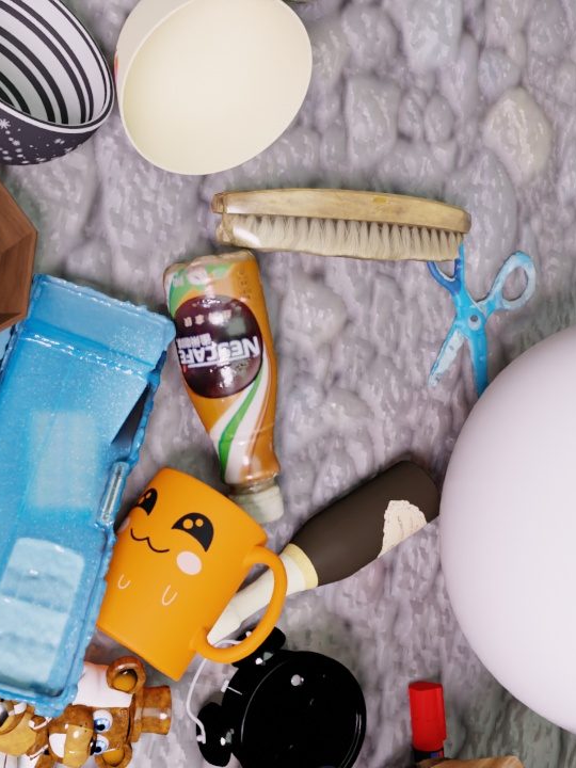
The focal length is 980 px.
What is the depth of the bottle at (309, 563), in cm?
63.0
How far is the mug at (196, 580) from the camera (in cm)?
55.9
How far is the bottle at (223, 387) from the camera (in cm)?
60.1
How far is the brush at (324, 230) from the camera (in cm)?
64.2
